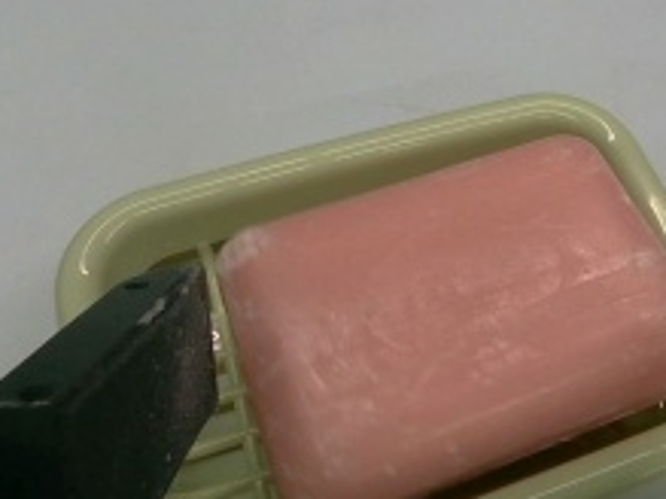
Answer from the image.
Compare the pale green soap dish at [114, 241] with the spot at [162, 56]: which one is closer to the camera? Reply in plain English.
Between the pale green soap dish at [114, 241] and the spot at [162, 56], the one closer to the camera is the pale green soap dish at [114, 241].
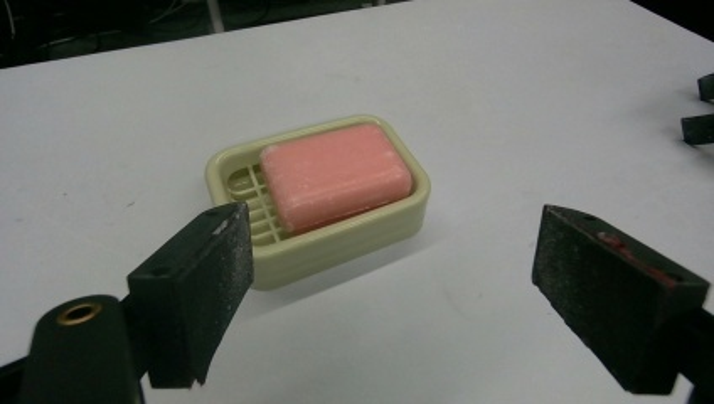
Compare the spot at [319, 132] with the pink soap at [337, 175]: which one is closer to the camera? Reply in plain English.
Between the spot at [319, 132] and the pink soap at [337, 175], the one closer to the camera is the pink soap at [337, 175].
